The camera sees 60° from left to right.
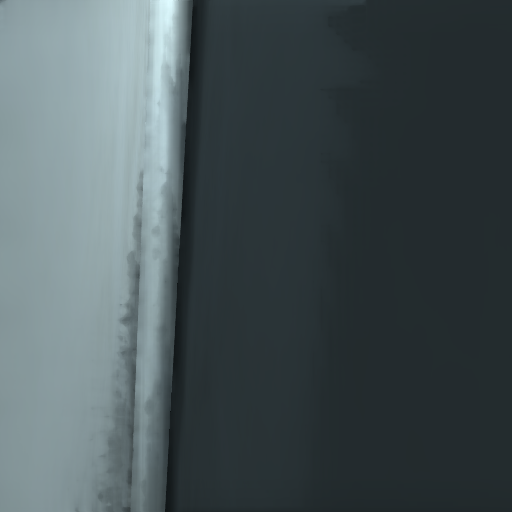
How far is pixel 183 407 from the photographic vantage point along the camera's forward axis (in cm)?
81.3

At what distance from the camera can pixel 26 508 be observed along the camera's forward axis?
0.144 m

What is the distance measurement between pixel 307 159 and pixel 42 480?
16.4 cm

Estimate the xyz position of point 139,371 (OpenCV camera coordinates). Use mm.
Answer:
(-323, 320, 1232)

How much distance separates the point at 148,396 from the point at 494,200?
1283 mm

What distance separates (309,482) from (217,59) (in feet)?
1.605

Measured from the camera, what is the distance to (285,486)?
205 millimetres

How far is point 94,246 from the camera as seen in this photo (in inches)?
10.92

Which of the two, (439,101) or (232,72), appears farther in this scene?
(232,72)

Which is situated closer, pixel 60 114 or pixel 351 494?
pixel 351 494

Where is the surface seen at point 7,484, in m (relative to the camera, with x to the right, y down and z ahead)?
(-0.069, 0.063, 0.123)

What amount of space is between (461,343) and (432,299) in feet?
0.044

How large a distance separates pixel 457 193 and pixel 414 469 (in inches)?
2.60

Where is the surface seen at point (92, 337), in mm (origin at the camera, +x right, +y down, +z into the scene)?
(-105, 53, 287)

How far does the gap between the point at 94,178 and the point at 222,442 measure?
0.802ft

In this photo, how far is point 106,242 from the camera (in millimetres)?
345

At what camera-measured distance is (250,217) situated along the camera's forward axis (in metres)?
0.307

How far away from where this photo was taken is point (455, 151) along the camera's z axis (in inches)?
3.84

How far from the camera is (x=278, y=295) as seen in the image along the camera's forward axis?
0.754 feet

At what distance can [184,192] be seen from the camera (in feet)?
3.518

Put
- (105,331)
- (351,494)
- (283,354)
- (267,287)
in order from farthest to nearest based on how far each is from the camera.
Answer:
1. (105,331)
2. (267,287)
3. (283,354)
4. (351,494)

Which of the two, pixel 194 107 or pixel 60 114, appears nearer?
pixel 60 114

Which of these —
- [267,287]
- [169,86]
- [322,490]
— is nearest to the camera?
[322,490]
